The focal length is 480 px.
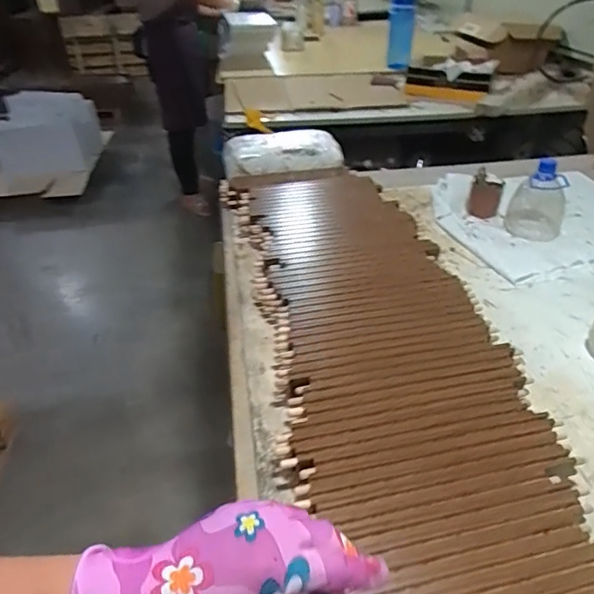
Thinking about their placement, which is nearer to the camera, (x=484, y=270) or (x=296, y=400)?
(x=296, y=400)

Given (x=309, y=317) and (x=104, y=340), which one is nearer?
(x=309, y=317)

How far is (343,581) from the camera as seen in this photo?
283mm

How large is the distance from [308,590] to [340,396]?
272mm

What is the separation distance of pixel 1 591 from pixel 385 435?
0.339m

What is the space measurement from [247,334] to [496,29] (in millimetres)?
1884

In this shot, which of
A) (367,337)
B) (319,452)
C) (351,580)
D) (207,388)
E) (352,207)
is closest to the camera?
(351,580)

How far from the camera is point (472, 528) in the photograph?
418 millimetres

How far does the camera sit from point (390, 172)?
1.146 meters

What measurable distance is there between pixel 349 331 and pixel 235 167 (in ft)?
1.835

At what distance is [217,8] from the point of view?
230.9cm

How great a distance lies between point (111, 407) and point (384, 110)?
4.881 ft

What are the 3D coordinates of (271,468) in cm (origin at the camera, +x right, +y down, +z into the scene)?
(-2.8, 18.5, 52.1)

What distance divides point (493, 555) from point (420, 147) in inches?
74.53

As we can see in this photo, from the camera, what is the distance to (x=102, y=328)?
2429mm

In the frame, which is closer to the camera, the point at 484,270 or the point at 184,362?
the point at 484,270

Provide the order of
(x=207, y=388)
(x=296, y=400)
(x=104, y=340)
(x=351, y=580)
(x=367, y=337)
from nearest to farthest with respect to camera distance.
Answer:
(x=351, y=580) → (x=296, y=400) → (x=367, y=337) → (x=207, y=388) → (x=104, y=340)

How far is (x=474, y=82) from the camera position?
65.65 inches

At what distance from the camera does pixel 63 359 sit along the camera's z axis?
2276 mm

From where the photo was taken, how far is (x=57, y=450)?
1788 millimetres

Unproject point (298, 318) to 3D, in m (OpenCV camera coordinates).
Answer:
(0.001, 0.029, 0.653)

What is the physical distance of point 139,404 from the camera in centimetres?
190.4

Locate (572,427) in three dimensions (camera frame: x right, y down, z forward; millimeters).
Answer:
(320, 151, 563)
